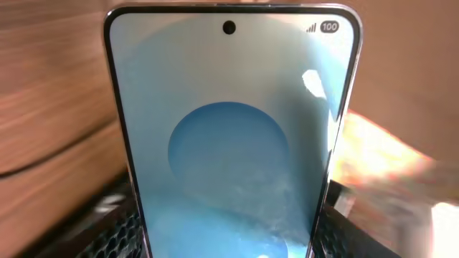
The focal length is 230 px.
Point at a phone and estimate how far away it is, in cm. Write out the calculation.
Position in the image: (232, 72)
Edges: (122, 130), (338, 130)
Apparent size = 338 - 122 = 216 px
True size ≈ 7.2 cm
Distance from the camera = focal length * true size / apparent size = 230 * 7.2 / 216 = 7.7 cm
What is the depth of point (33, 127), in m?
0.196
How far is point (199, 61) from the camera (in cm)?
6.9
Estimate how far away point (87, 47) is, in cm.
19.4
